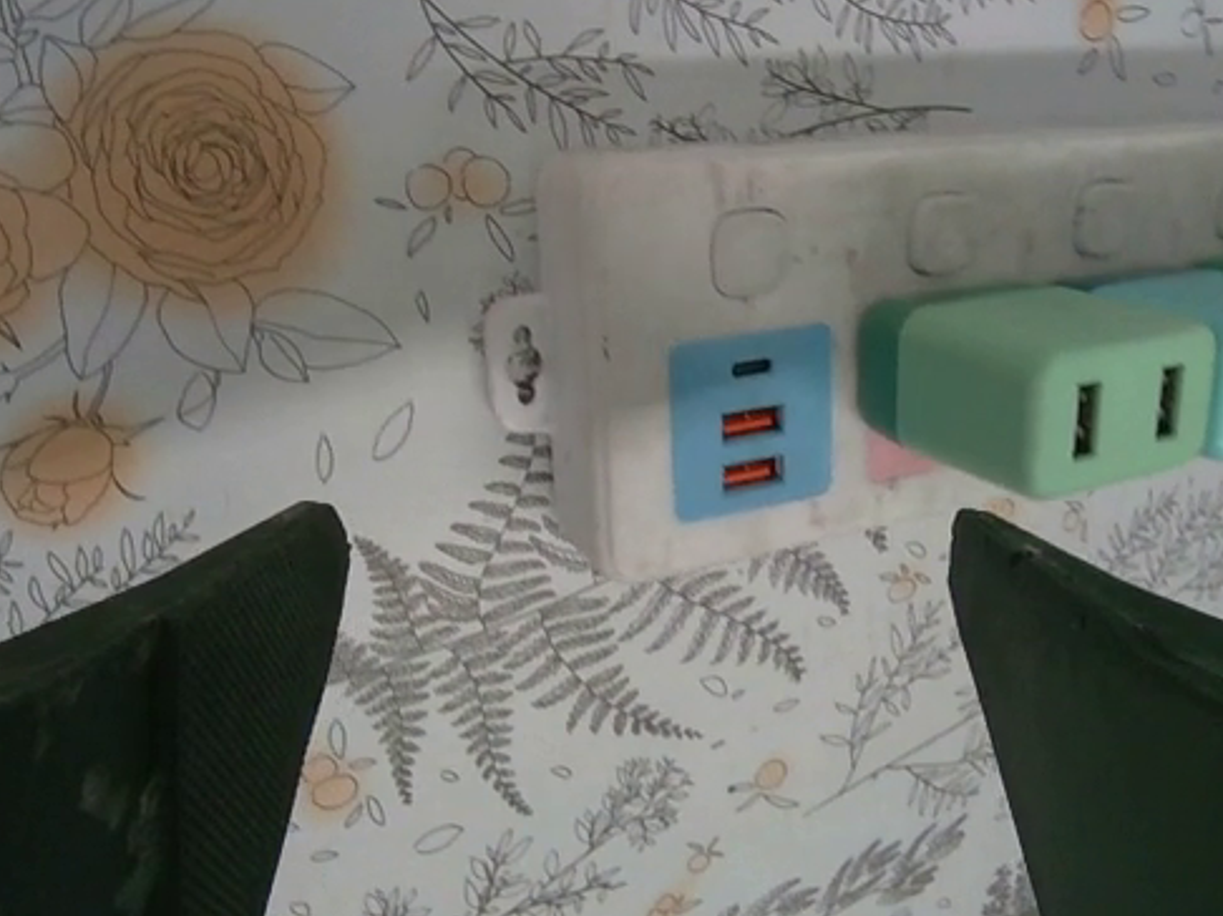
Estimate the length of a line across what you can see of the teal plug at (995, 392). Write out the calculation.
True span ≈ 5.8 cm
Edges: (859, 392), (1211, 392)
Span in pixels = 1211 - 859 = 352 px
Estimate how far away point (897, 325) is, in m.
0.178
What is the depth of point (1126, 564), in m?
0.280
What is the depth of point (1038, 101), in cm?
22.8
